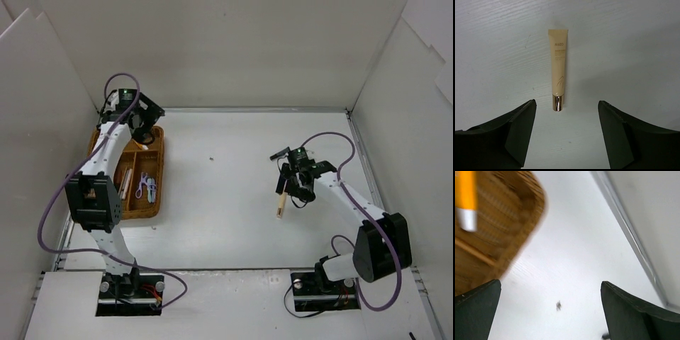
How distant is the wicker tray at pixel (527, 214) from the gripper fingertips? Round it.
Approximately 14 centimetres
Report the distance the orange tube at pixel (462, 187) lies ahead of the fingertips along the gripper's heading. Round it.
Approximately 12 centimetres
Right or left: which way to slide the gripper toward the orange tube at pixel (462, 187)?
Left
